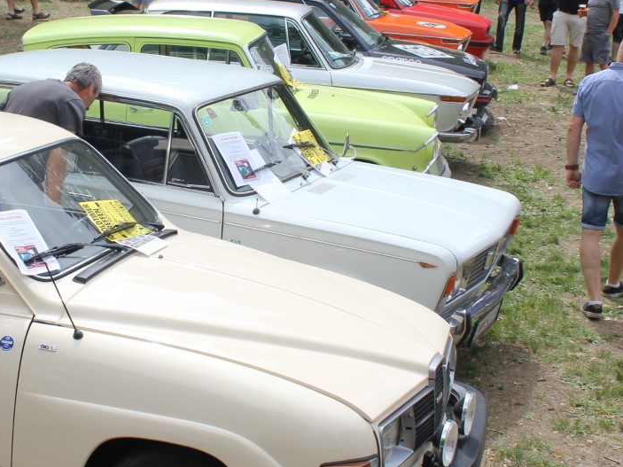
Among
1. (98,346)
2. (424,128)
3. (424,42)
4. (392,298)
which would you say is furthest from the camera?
(424,42)

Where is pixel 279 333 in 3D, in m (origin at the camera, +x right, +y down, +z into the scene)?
(-0.12, 0.38, 4.09)

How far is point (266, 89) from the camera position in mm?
6812

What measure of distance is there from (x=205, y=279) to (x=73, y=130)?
6.59 ft

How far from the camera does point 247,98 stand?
6.58 metres

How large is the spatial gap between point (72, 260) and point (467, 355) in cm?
329

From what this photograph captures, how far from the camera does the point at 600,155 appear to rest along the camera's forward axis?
23.9 ft

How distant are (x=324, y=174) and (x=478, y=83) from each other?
5.81 meters

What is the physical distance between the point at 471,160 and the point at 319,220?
610 cm

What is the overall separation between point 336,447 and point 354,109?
5.57m

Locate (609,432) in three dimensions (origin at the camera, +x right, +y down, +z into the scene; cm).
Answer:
(159, 107, 604)

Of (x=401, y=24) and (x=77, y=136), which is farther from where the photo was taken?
(x=401, y=24)

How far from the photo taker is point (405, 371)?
13.6 feet

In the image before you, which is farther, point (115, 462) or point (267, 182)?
point (267, 182)

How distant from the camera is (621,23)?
1624 cm

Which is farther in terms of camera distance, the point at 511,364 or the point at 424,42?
the point at 424,42

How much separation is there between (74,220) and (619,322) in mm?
4393

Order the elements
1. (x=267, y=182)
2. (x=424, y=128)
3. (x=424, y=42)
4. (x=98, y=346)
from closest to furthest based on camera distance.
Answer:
(x=98, y=346) < (x=267, y=182) < (x=424, y=128) < (x=424, y=42)

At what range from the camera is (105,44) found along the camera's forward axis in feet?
27.7

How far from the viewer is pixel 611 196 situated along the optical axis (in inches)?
288

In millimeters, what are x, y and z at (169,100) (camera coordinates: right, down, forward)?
(-818, -768, 6108)

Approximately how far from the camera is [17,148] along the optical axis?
4.61 meters

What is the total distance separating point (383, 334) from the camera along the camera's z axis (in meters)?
4.34
